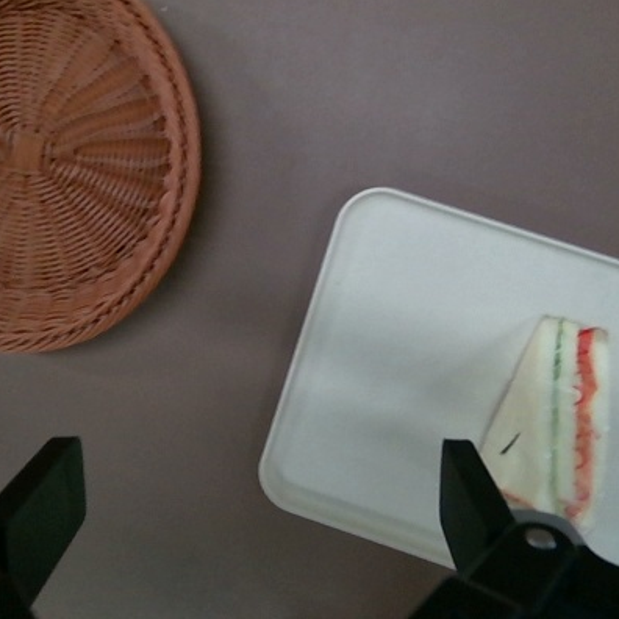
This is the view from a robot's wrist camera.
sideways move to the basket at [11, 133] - left by 220 millimeters
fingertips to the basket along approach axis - 327 millimeters
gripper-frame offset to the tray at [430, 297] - right by 103 millimeters, down by 31 millimeters, forward by 291 millimeters
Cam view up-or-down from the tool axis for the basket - up
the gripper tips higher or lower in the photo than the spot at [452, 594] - higher
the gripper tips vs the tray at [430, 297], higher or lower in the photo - lower
